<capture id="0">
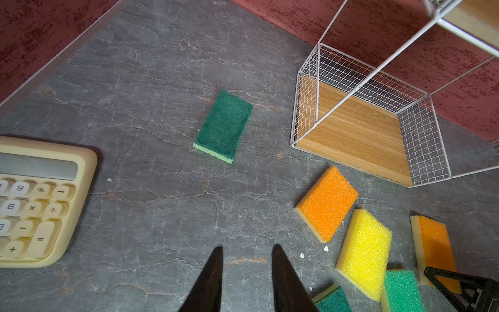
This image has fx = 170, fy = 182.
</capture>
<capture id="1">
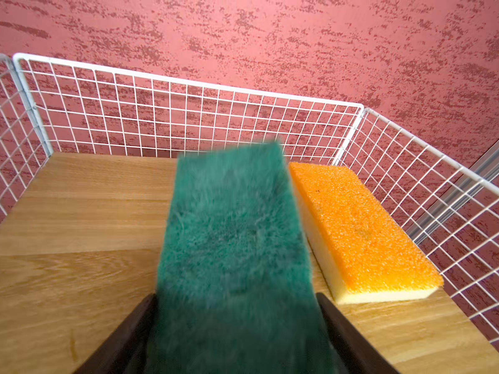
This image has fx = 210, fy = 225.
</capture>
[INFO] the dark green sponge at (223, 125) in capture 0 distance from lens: 30.2 cm
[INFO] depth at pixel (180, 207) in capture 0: 25.8 cm
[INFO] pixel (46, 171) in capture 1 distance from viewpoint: 15.0 cm
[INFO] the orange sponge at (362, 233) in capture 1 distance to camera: 15.6 cm
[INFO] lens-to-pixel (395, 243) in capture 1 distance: 15.7 cm
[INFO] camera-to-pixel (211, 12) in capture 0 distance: 42.8 cm
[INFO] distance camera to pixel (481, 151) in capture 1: 49.9 cm
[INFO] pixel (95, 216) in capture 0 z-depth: 22.8 cm
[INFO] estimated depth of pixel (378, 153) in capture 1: 43.8 cm
